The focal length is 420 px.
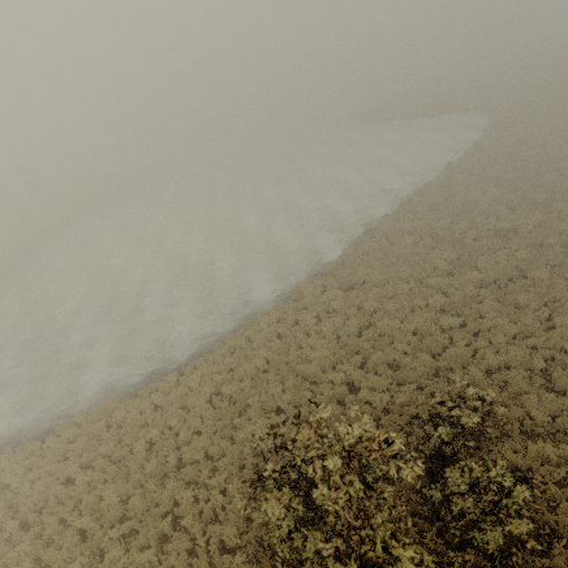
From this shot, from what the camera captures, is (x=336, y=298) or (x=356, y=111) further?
(x=356, y=111)

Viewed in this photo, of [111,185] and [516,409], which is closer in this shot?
[516,409]

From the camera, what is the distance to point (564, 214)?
22721mm

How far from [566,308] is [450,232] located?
26.8 feet

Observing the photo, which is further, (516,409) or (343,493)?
(516,409)

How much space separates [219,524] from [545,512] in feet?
26.9

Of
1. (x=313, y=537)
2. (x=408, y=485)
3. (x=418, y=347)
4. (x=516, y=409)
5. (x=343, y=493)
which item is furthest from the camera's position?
(x=418, y=347)

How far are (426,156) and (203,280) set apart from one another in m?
22.9

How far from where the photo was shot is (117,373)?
63.5 ft

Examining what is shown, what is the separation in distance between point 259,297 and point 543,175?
1895 centimetres

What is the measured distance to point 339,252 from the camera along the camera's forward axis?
83.5ft

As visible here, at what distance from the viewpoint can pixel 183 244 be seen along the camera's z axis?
110ft

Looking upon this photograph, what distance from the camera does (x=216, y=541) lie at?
11019mm

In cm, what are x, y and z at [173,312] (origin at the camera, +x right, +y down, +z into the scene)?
(-654, 167, 2377)

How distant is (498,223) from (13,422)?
25511 mm

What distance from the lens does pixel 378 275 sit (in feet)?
68.0

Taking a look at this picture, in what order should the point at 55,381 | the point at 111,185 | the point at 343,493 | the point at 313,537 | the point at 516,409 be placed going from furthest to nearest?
the point at 111,185 → the point at 55,381 → the point at 516,409 → the point at 313,537 → the point at 343,493

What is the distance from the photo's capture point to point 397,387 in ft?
48.0

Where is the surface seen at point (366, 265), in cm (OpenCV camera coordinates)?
(414, -91, 2256)
